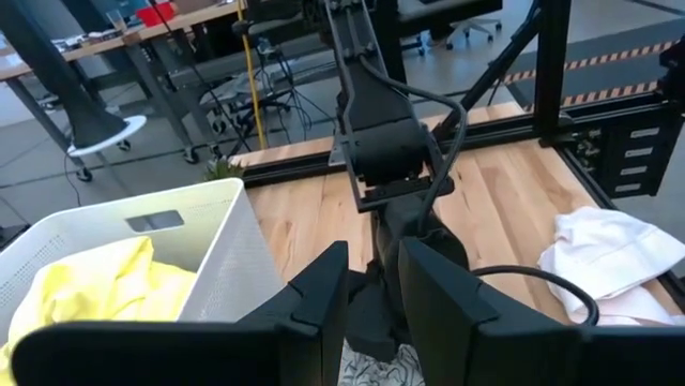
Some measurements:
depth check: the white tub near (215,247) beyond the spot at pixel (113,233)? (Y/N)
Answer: N
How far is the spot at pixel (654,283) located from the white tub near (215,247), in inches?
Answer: about 19.4 inches
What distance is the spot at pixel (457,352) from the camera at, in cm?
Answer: about 6.7 centimetres
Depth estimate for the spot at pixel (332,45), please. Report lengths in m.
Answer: about 0.370 metres
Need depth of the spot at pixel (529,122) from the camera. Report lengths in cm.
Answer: about 71.2 centimetres
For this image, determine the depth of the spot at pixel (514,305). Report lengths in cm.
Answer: about 6.6 centimetres
